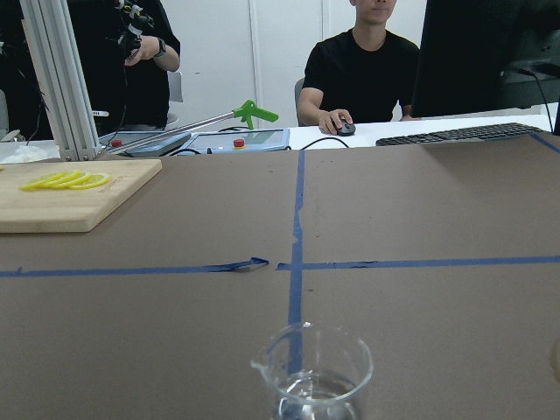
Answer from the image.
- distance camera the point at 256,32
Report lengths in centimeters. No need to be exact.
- Looks like 242 centimeters.
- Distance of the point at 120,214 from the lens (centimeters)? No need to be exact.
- Somewhere near 51 centimeters.
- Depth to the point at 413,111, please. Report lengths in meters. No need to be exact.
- About 0.76 meters from the camera.
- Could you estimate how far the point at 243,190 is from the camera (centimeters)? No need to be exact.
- Somewhere near 56 centimeters.
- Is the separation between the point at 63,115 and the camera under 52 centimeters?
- no
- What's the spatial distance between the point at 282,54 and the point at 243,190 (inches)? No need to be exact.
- Straight line: 83 inches.
